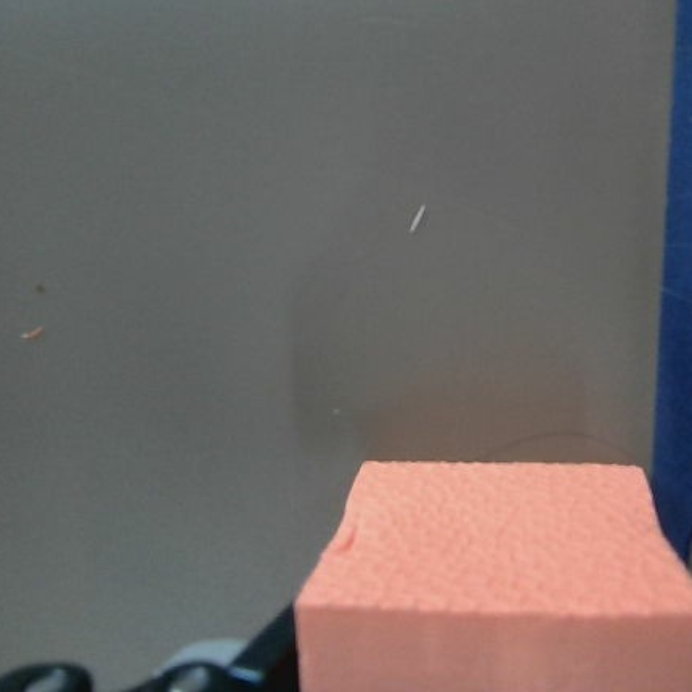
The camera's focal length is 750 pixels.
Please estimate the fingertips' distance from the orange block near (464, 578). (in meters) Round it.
~0.05m
